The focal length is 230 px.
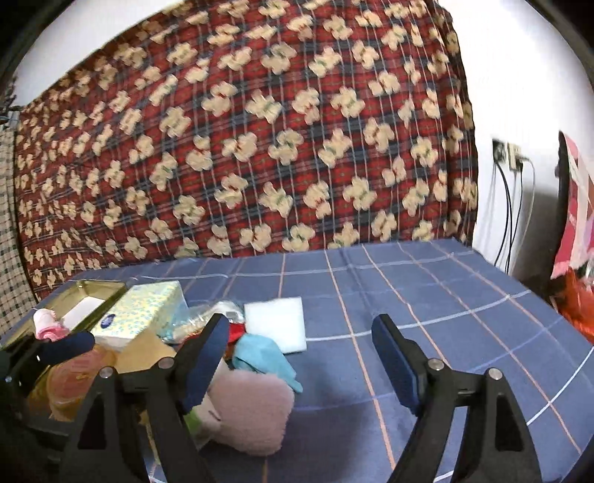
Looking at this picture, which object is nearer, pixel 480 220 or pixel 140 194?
pixel 140 194

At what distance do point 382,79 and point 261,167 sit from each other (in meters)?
0.350

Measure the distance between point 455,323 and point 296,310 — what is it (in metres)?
0.206

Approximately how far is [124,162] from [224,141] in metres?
0.264

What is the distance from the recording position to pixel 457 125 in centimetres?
38.5

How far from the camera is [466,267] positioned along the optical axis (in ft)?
1.183

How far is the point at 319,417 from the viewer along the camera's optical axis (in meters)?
0.153

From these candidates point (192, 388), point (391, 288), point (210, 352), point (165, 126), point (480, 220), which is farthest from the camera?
point (480, 220)

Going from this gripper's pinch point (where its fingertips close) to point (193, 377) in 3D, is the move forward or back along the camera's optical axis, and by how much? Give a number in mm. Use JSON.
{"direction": "back", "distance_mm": 61}

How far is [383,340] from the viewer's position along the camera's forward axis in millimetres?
95

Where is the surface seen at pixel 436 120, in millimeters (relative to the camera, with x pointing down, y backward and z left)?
(-334, -415, -338)

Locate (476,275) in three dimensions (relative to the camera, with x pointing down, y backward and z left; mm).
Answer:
(37, -325, -325)

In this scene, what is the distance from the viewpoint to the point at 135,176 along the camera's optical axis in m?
0.410

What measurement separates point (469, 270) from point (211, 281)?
0.497 metres

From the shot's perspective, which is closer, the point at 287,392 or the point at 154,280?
the point at 287,392

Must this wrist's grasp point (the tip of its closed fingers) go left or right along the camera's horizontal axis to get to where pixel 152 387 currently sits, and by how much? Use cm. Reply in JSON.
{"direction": "left", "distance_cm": 5.1}

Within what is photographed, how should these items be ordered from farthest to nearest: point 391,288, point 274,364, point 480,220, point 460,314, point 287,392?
point 480,220, point 391,288, point 460,314, point 274,364, point 287,392

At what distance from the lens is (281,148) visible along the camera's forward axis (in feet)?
1.424

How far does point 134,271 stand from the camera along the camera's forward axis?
18.36 inches

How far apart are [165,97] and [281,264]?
46.9cm

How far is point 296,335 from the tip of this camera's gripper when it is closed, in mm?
92

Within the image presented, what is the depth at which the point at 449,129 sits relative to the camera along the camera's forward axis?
0.408 meters

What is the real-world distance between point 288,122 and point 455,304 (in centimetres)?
44.7

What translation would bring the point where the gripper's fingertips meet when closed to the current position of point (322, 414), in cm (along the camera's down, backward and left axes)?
(9.5, -2.7, -1.8)

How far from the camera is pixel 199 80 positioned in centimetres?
34.7

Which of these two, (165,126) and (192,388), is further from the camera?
(165,126)

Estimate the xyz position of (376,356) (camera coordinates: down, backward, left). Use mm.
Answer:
(104, -212, -80)
